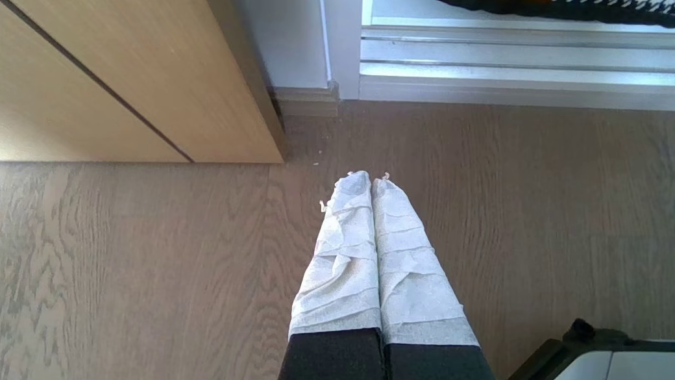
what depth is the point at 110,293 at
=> approx. 25.7 in
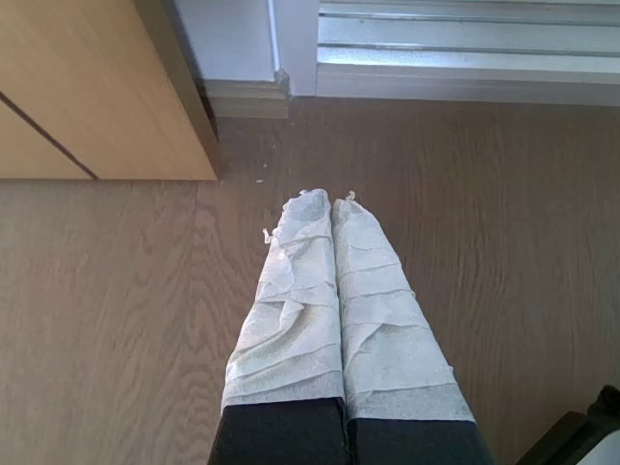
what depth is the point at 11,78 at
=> approx. 16.9 in
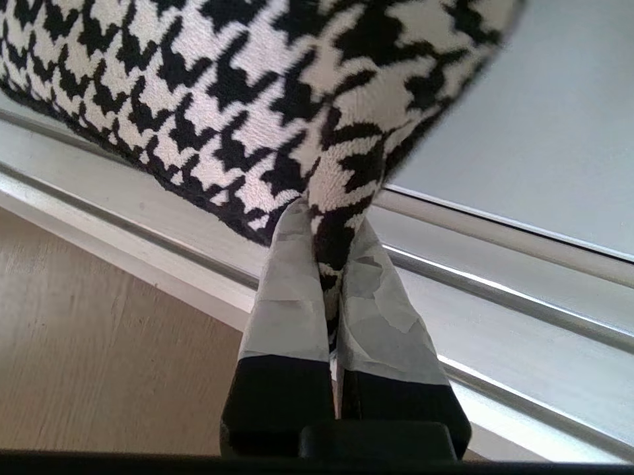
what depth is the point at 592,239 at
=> approx. 7.0 in
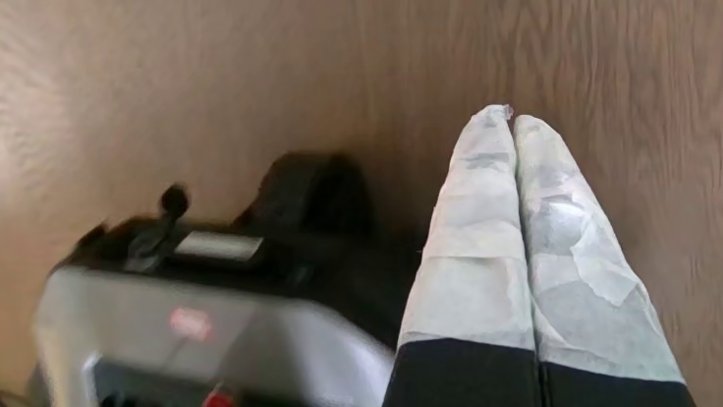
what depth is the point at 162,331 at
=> approx. 19.7 in
